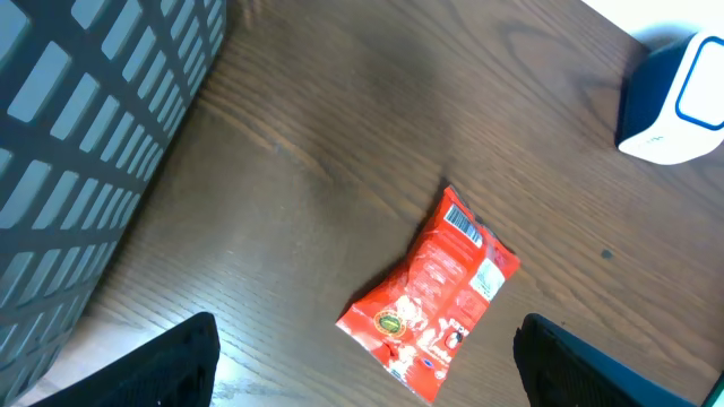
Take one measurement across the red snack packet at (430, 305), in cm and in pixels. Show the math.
Actual size ≈ 16.2 cm
Edges: (383, 363), (491, 231)
Size in pixels = √((491 − 383)² + (363 − 231)²) = 171 px
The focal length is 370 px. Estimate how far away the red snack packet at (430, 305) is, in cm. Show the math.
Depth = focal length × actual size / size in pixels = 370 × 16.2 / 171 = 35.1 cm
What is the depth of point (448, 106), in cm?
39.1
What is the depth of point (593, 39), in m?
0.45
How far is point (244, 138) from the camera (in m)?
0.34
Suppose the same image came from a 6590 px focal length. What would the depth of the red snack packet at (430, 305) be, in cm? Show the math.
Depth = focal length × actual size / size in pixels = 6590 × 16.2 / 171 = 624.3 cm
